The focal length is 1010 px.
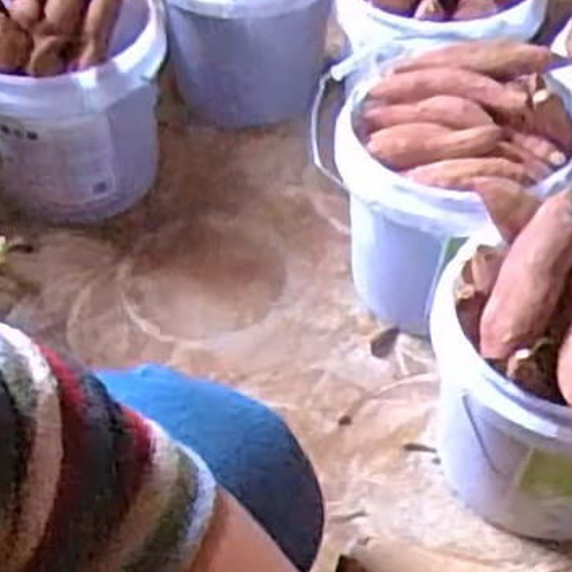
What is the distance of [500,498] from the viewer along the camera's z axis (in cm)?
78.6

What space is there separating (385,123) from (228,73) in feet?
1.269

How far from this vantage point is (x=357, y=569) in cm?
47.8

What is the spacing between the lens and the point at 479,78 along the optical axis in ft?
2.829

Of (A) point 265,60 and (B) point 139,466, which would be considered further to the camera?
(A) point 265,60

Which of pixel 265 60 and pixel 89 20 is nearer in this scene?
pixel 89 20

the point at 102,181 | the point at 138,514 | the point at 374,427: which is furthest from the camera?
the point at 102,181

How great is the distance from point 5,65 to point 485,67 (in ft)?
1.492

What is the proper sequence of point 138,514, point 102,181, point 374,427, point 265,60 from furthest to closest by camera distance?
point 265,60
point 102,181
point 374,427
point 138,514

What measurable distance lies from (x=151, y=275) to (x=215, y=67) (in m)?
0.324

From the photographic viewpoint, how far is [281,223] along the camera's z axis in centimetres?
110.3

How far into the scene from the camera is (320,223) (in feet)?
3.585

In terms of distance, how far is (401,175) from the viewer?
852 millimetres

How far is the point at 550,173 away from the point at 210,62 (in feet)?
1.716

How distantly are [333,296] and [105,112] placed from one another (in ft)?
0.949

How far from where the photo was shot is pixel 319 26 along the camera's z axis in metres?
1.104

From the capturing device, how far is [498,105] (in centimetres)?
85.5

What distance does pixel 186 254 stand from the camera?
1.058m

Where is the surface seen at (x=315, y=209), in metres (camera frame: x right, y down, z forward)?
(0.033, -0.085, 1.138)

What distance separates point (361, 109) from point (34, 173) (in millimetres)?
372

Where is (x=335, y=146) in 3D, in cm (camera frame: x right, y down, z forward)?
(4.3, -12.3, 90.2)

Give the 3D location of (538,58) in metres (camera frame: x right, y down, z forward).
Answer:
(0.223, -0.200, 0.918)

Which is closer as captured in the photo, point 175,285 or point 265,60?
point 175,285
